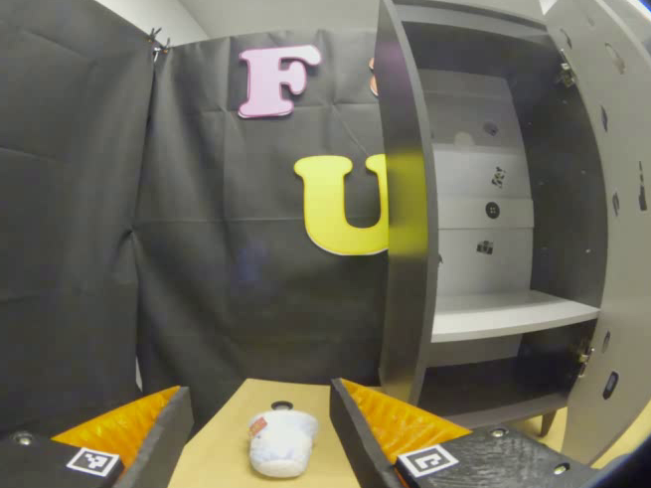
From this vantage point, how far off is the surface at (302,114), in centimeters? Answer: 92.1 centimeters
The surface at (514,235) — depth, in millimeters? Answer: 697 millimeters
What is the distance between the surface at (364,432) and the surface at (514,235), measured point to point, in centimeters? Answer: 75.9 centimeters
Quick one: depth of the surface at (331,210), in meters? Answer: 0.869 meters
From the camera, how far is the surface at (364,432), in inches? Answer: 4.0 inches
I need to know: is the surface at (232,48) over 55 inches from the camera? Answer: No
